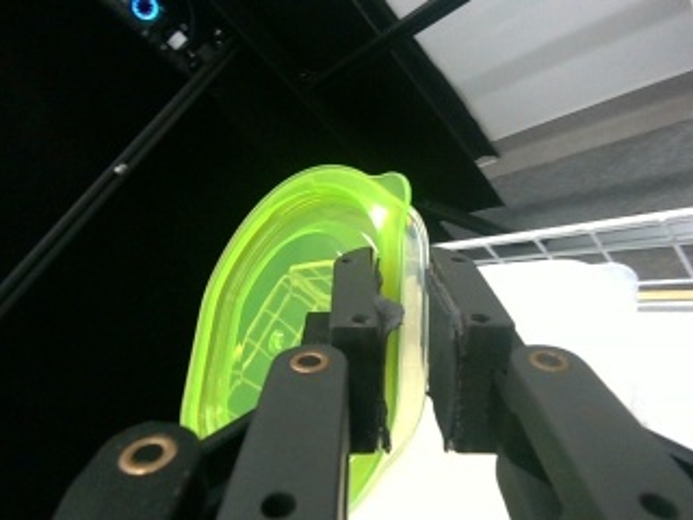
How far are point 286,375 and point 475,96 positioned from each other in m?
1.936

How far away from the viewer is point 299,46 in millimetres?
1330

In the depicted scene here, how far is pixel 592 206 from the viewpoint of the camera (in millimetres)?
1442

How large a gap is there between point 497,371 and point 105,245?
113.4cm

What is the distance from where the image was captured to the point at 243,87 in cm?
130.5

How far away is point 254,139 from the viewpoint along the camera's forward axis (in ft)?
4.332

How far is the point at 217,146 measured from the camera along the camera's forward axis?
1.261m

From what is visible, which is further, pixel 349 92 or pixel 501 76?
pixel 501 76

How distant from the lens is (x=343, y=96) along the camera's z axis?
58.39 inches

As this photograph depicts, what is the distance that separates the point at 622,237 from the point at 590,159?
160.7 centimetres

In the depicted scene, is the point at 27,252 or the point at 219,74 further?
the point at 219,74

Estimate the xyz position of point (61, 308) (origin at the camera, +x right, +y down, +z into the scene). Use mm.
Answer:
(-594, 102, 993)

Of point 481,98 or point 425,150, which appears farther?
point 481,98

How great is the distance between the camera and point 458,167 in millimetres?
1561

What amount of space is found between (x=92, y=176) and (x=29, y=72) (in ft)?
0.788

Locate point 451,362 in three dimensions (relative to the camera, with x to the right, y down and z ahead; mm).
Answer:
(18, 18, 80)

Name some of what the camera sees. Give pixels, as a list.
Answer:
- lid (280, 326)

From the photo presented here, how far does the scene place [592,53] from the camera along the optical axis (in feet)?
4.944
